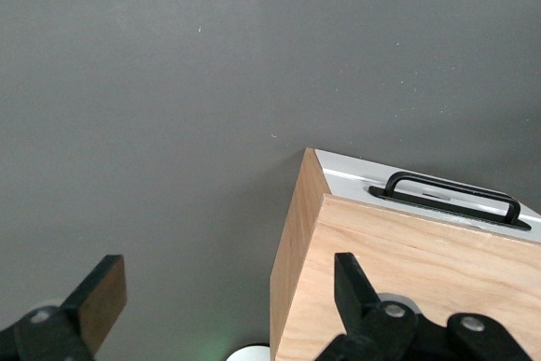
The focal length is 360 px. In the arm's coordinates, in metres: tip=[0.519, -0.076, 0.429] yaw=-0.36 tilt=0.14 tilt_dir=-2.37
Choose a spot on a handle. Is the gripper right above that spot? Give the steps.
Handle: pixel (510, 218)
Spot straight below the gripper: (263, 122)
Gap right in the image ≈ 0.312 m
Gap up in the image ≈ -0.100 m
Image right, in the arm's axes = (cos(yaw), sin(yaw)) = (cos(-0.36), sin(-0.36)) = (0.936, -0.352)
Image up, in the arm's axes = (-sin(yaw), cos(yaw)) = (0.352, 0.936)
Move = gap right × image right + gap up × image up = 0.312 × (0.936, -0.352) + (-0.100) × (0.352, 0.936) = (0.257, -0.203) m
New position = tip + move = (0.519, -0.076) + (0.257, -0.203) = (0.776, -0.279) m
Distance to move = √(0.257² + (-0.203)²) = 0.328 m
Lined up (within 0.02 m)? 0.328 ≥ 0.02, so no
